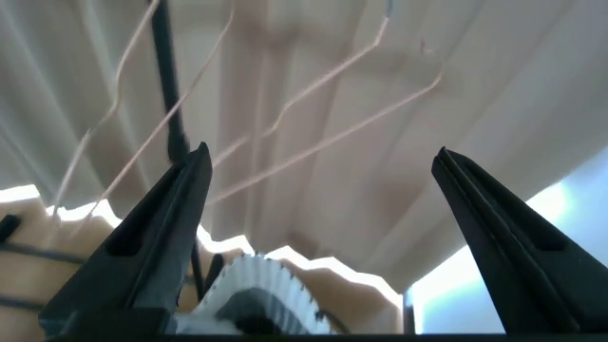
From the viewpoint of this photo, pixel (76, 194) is 102 centimeters away.
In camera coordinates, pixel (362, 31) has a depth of 55 centimeters.
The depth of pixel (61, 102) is 68 centimeters.
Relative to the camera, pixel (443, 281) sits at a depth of 99 centimeters.
